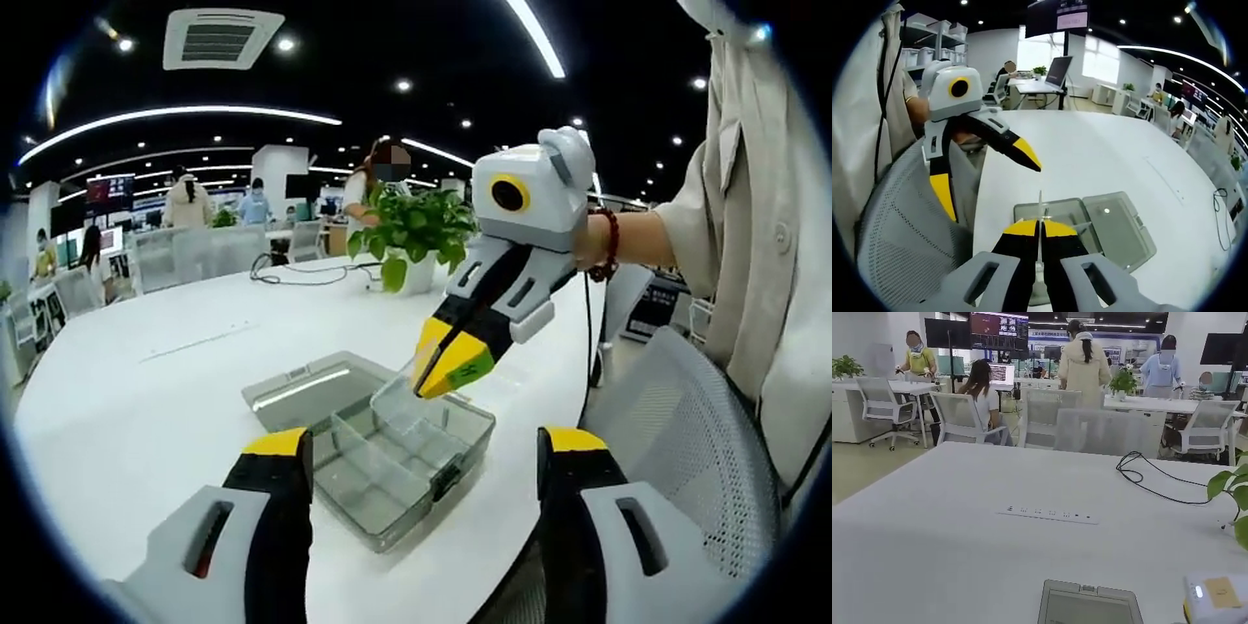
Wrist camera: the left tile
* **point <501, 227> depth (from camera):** 7.3 inches
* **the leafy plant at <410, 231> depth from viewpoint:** 27.1 inches
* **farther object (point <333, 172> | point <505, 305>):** point <333, 172>
